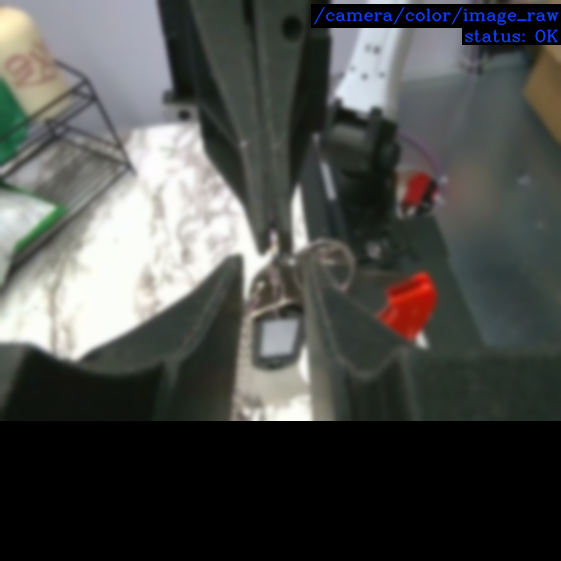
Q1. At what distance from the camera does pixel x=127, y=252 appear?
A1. 60.8 cm

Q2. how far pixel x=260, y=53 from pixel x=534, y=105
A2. 64.5 cm

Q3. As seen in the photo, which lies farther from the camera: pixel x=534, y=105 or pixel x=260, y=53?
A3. Pixel x=534, y=105

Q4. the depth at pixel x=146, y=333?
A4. 8.5 cm

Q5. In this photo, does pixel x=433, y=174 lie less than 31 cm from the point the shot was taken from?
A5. Nope

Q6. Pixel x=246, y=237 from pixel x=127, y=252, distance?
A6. 15.8 cm

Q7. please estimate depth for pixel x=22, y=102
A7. 55.6 cm

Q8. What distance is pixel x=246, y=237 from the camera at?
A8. 59.8 cm

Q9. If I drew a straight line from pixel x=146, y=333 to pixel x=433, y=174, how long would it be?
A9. 59.9 cm

